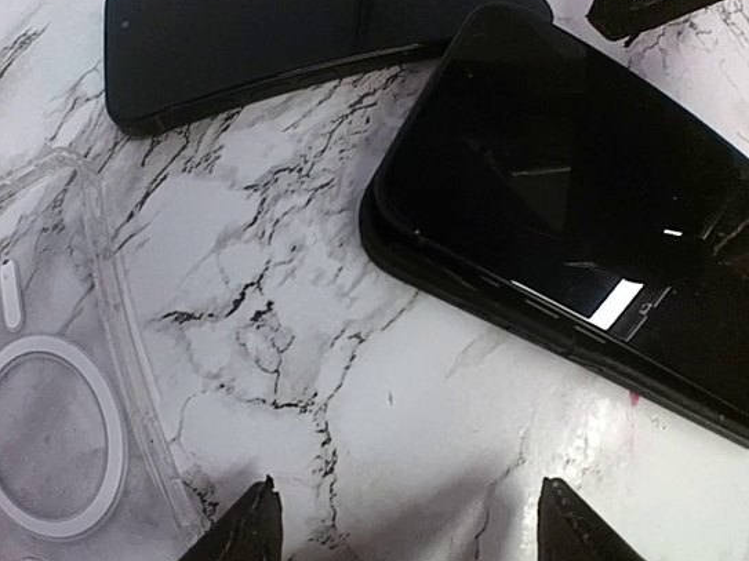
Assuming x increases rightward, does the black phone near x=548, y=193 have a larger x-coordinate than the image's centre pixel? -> yes
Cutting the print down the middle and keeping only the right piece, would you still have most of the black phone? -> yes
